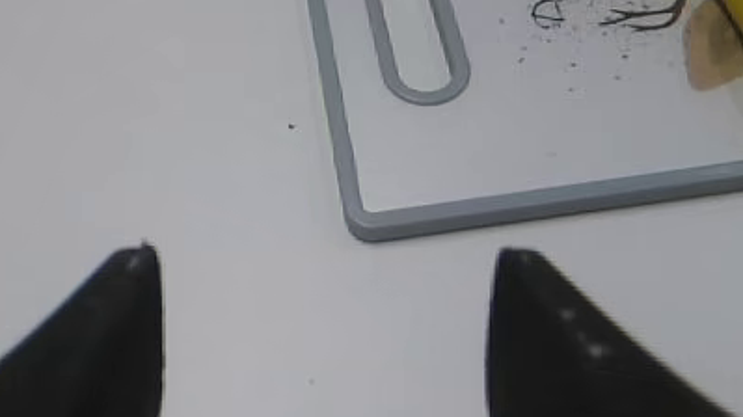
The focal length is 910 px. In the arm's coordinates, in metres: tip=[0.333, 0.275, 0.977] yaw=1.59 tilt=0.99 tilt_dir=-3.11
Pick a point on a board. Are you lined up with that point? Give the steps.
Board: pixel (351, 161)
Going straight down, the gripper lands: below the picture
Error right in the picture ≈ 0.011 m
Error up in the picture ≈ 0.159 m
Picture right, in the arm's axes = (cos(yaw), sin(yaw)) = (cos(1.59), sin(1.59)) = (-0.019, 1.000)
Picture up, in the arm's axes = (-sin(yaw), cos(yaw)) = (-1.000, -0.019)
Move = error right × picture right + error up × picture up = 0.011 × (-0.019, 1.000) + 0.159 × (-1.000, -0.019) = (-0.159, 0.008) m
Goal = tip + move = (0.333, 0.275) + (-0.159, 0.008) = (0.174, 0.283) m
Distance to move = √((-0.159)² + 0.008²) = 0.159 m
Lined up (within 0.02 m)? 0.159 ≥ 0.02, so no
